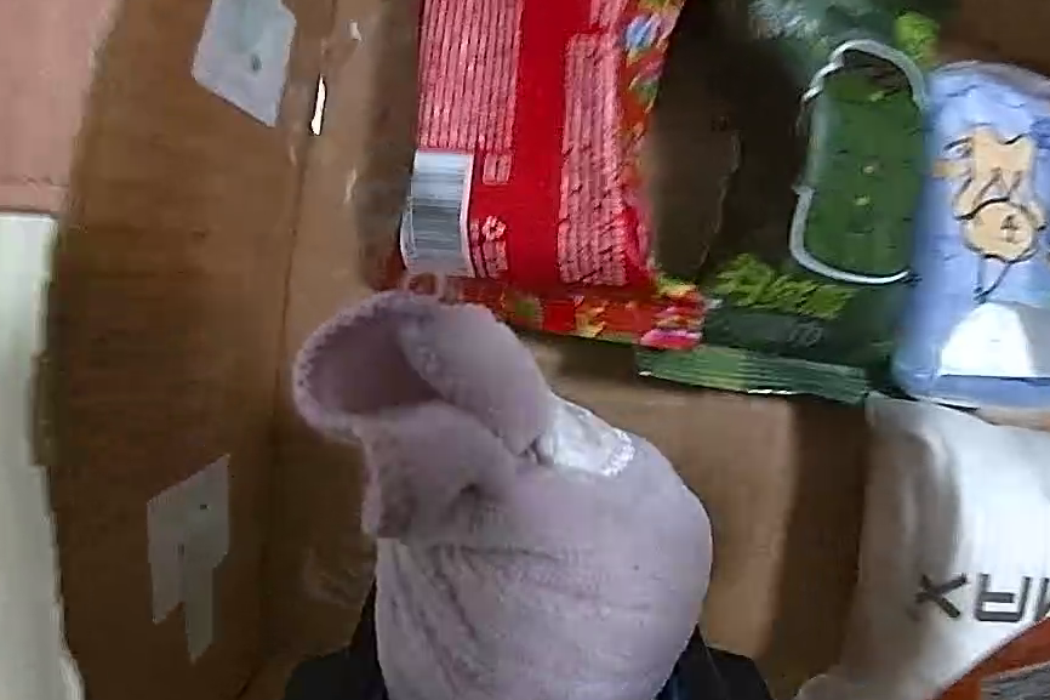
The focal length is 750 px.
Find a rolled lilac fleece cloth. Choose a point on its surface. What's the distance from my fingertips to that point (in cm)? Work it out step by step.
Where the fingertips would meet: at (516, 589), depth: about 13.1 cm
Rolled lilac fleece cloth: at (515, 580), depth: about 7.4 cm
Ahead = object depth - fingertip depth = 7.4 - 13.1 = -5.7 cm
Right of the fingertips: about 0.0 cm
Down from the fingertips: about -1.6 cm
Total distance = sqrt(ahead^2 + right^2 + down^2) = sqrt((-5.7)^2 + 0.0^2 + (-1.6)^2) = 5.9 cm
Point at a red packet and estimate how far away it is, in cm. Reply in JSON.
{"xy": [541, 84], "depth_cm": 15.0}
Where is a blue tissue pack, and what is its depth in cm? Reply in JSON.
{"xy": [1014, 228], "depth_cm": 16.8}
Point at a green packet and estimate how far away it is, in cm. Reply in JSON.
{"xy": [843, 155], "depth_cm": 14.7}
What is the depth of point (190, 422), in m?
0.156
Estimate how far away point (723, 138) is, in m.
0.189
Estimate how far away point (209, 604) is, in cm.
17.4
